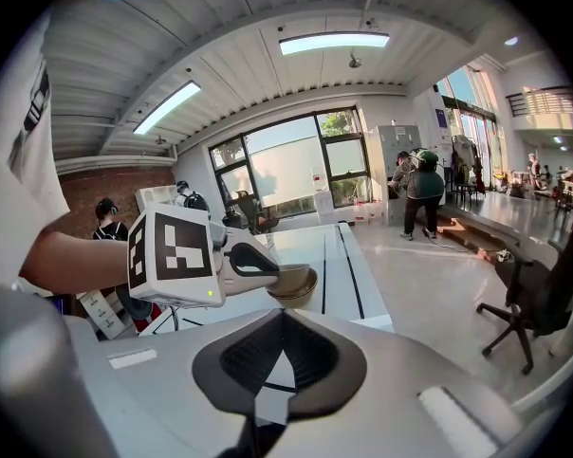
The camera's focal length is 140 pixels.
Operator: Do you think the held bowl at [290, 272] or the surface at [213, 249] is closer to the camera?
Robot: the surface at [213, 249]
Operator: Report the depth value at the surface at [388, 193]. In m, please. Roughly is fine.
Robot: 2.3 metres
Operator: Depth estimate for the surface at [268, 130], please. In m, please. Roughly is fine.
Robot: 2.9 metres
